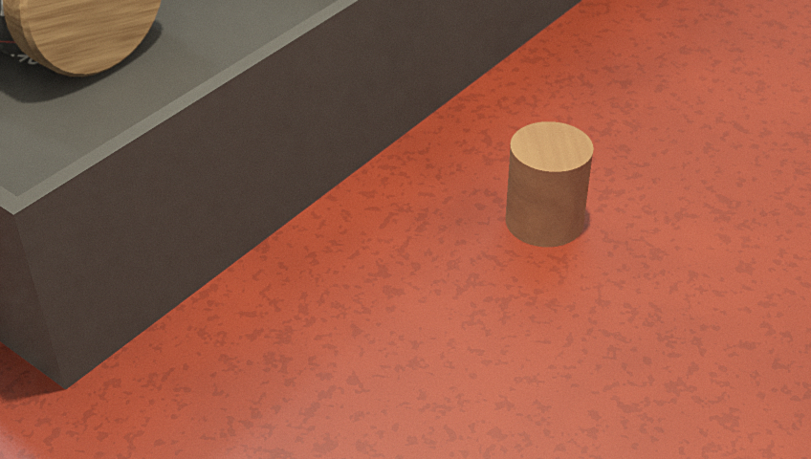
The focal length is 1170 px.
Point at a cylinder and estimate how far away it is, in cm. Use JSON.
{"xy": [548, 184], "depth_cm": 41.1}
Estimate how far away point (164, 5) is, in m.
0.556
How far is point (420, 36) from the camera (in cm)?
46.1
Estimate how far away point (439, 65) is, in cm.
48.2
